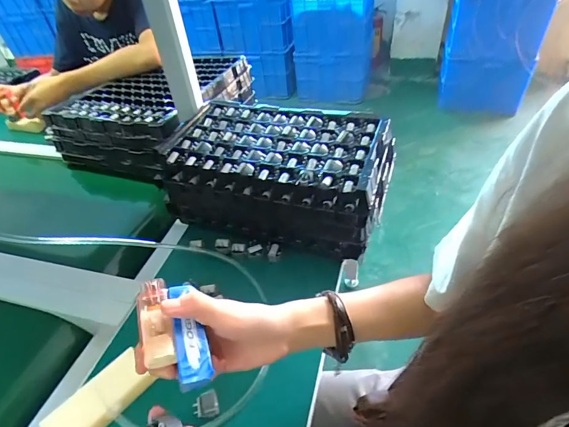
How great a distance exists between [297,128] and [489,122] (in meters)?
1.815

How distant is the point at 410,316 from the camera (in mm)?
390

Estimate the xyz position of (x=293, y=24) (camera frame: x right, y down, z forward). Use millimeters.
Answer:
(45, -917, 1721)

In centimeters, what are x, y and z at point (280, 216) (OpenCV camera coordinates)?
(-0.7, 0.4, 55.5)

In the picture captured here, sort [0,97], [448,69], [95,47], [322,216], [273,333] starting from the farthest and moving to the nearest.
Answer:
[448,69], [95,47], [0,97], [322,216], [273,333]

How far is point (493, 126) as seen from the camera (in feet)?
6.434

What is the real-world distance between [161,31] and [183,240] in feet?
1.182

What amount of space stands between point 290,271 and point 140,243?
24.7 centimetres

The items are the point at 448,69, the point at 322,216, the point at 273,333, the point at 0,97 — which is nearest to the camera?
the point at 273,333

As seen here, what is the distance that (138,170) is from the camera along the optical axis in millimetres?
780

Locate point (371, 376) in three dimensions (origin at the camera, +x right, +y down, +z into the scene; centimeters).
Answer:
(14.0, 26.3, 57.5)

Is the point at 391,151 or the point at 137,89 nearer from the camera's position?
the point at 391,151

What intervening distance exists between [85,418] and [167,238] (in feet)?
1.163

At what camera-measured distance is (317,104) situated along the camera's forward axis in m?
2.355

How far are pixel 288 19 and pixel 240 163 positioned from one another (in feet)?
4.529

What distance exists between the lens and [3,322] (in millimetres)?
574

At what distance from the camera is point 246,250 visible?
583 mm

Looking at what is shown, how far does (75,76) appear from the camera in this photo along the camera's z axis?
103.5cm

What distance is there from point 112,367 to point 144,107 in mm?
572

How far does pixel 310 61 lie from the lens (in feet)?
6.707

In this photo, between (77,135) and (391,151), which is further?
(77,135)

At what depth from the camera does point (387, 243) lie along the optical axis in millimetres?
1521

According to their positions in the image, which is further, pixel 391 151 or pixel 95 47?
pixel 95 47
